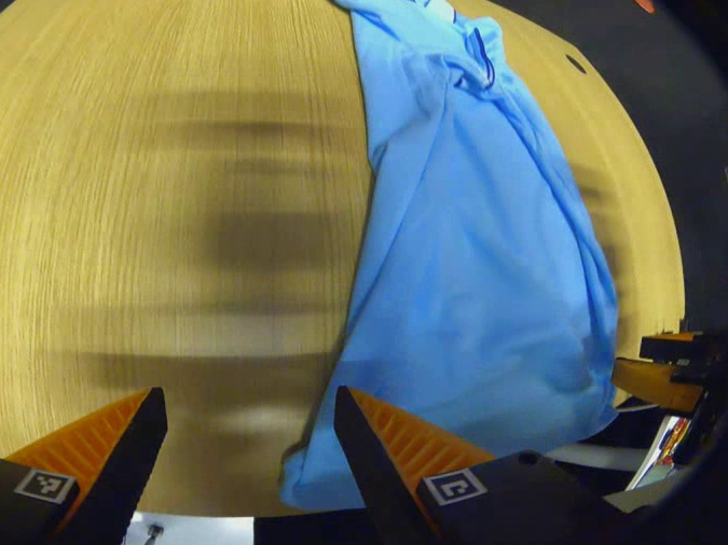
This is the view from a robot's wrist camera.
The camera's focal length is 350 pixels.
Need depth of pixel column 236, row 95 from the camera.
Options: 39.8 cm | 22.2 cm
22.2 cm
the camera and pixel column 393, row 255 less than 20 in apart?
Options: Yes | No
Yes
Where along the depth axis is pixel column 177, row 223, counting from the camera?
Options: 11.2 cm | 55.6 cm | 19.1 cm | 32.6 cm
19.1 cm
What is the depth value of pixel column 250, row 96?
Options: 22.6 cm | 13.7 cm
22.6 cm
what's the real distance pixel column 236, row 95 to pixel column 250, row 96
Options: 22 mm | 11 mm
11 mm
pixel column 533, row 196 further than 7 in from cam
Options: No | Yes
Yes
